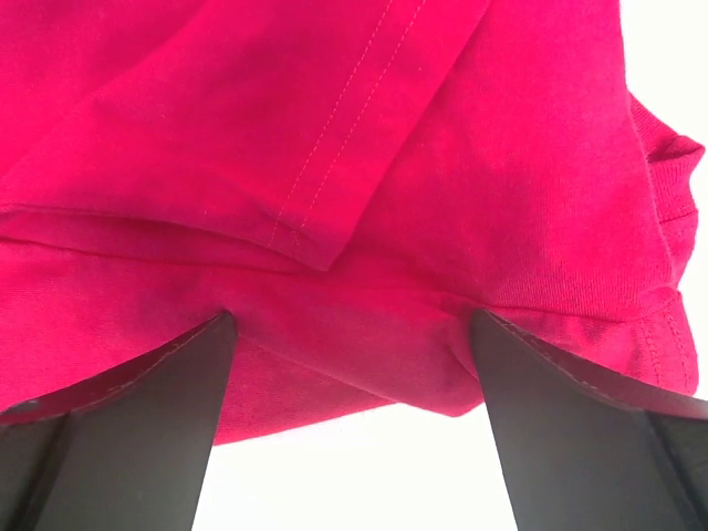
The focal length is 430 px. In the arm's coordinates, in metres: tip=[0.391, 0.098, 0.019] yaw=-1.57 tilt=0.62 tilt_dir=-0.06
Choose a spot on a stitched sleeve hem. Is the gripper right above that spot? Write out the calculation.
Stitched sleeve hem: at (332, 144)
Going straight down, the gripper lands at: (351, 322)
Error right in the image ≈ -0.005 m
Error up in the image ≈ 0.059 m
Image right, in the arm's axes = (cos(yaw), sin(yaw)) = (cos(-1.57), sin(-1.57)) = (0.001, -1.000)
Image up, in the arm's axes = (-sin(yaw), cos(yaw)) = (1.000, 0.001)
Move = error right × image right + error up × image up = -0.005 × (0.001, -1.000) + 0.059 × (1.000, 0.001) = (0.059, 0.005) m
New position = tip + move = (0.391, 0.098) + (0.059, 0.005) = (0.450, 0.103) m
Length of the move = √(0.059² + 0.005²) = 0.059 m
Lined up (within 0.02 m)? 0.059 ≥ 0.02, so no
